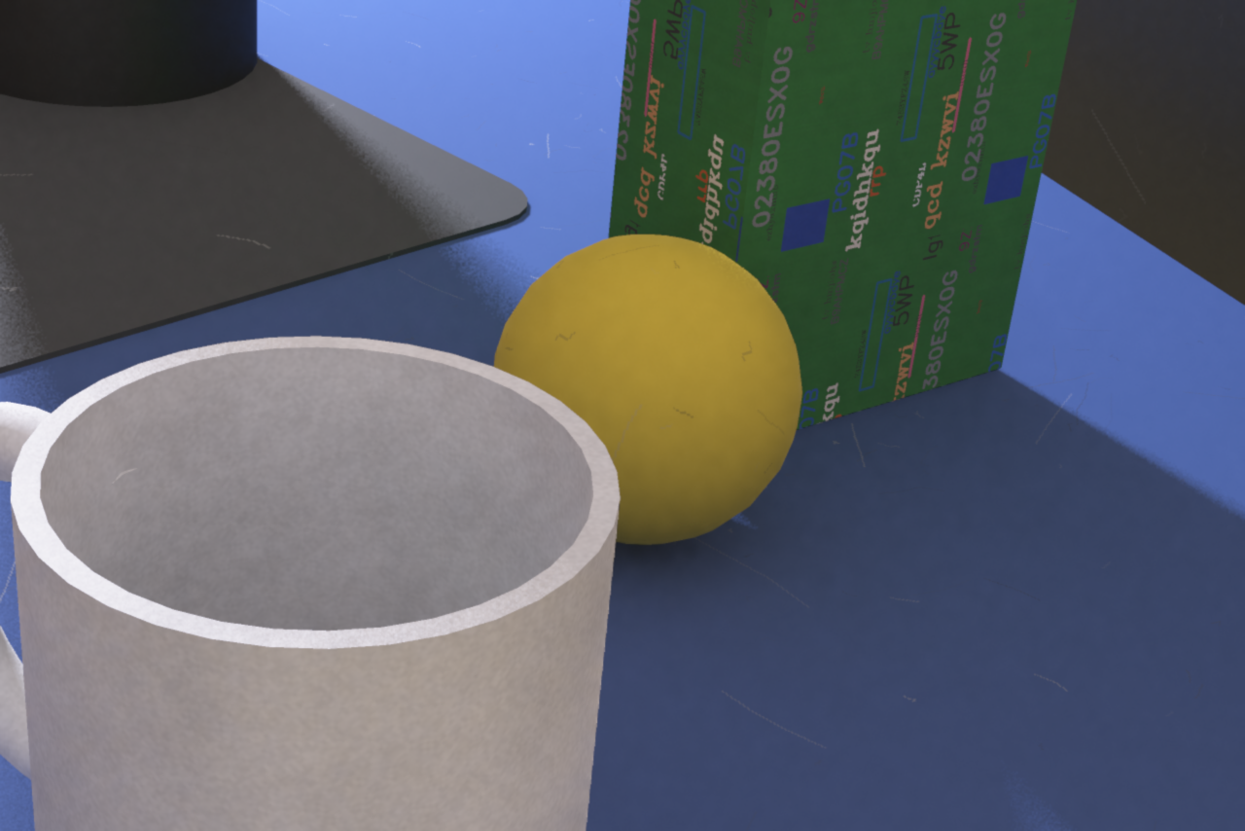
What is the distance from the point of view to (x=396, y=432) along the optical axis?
0.251 metres

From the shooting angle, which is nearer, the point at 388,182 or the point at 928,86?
the point at 928,86

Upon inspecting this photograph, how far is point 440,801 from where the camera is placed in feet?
0.672

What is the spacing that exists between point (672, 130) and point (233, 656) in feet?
0.695

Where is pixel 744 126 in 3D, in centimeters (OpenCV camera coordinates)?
(2.3, -5.4, 36.3)

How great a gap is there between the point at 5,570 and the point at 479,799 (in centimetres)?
16.1

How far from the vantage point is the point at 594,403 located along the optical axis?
0.331 m

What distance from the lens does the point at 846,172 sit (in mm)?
382

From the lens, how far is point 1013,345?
1.488ft

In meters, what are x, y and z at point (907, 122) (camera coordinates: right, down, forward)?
(0.056, -0.058, 0.386)

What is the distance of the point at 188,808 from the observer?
20.1cm

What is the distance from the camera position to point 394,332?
43.2 cm

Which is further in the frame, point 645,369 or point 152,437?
point 645,369

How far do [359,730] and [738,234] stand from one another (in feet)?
0.637

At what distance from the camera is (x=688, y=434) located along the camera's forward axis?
332 millimetres

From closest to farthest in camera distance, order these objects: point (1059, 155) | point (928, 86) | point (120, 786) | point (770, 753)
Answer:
1. point (120, 786)
2. point (770, 753)
3. point (928, 86)
4. point (1059, 155)

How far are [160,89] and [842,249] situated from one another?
230 mm
